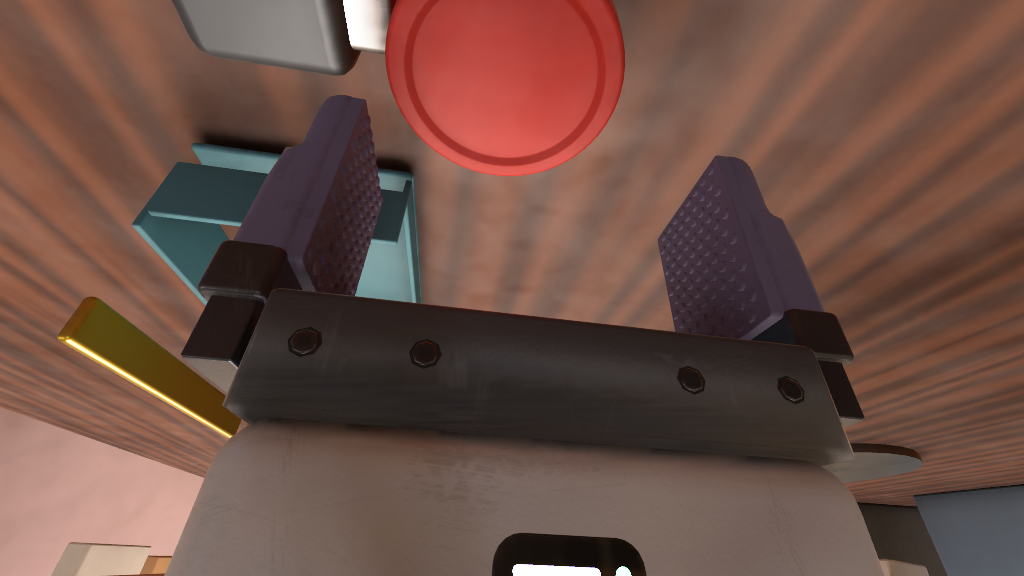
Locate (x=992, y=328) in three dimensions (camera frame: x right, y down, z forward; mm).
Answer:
(353, 30, 305)

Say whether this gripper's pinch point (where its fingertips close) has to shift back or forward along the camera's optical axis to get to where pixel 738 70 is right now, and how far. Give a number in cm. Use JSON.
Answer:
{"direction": "forward", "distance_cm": 3.0}

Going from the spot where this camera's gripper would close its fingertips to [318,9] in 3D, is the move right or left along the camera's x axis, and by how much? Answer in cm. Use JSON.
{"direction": "left", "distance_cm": 5.6}

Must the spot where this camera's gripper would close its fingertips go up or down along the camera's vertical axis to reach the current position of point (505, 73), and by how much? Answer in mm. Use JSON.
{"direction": "up", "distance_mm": 25}

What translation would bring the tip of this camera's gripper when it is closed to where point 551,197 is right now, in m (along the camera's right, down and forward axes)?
(0.013, -0.014, 0.088)

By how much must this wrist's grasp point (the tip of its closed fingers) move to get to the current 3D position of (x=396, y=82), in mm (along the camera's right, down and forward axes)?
(-39, -23, -13)

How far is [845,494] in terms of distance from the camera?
6.1 cm

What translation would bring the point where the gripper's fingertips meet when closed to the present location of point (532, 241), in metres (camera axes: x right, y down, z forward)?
(0.005, 0.006, 0.118)

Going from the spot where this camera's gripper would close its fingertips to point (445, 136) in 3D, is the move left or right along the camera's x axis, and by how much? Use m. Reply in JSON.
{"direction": "left", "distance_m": 0.028}

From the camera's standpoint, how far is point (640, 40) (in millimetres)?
150

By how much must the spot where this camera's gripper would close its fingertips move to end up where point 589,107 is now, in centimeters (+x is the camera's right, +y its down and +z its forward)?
(1.5, -1.9, -0.7)

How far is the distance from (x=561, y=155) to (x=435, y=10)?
0.173 ft

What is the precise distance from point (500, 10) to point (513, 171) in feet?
0.156

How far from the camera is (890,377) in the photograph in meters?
0.385

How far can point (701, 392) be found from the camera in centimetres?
6.7

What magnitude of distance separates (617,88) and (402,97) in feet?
0.196

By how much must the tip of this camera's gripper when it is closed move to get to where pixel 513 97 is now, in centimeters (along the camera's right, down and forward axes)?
(-0.7, -2.1, -0.9)

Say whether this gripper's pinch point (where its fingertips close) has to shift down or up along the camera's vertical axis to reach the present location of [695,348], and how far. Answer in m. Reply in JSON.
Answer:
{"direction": "down", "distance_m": 0.043}

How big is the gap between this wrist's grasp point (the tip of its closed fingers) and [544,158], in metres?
0.011

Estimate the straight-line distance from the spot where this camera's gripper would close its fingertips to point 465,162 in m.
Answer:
0.025
